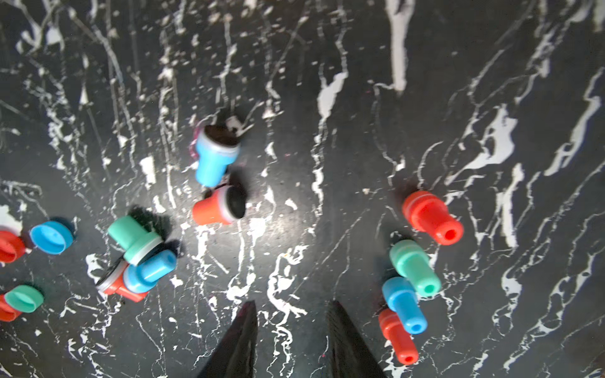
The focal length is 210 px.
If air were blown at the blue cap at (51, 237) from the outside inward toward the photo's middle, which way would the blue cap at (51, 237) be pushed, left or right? right
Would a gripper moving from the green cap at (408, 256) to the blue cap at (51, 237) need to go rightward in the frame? no
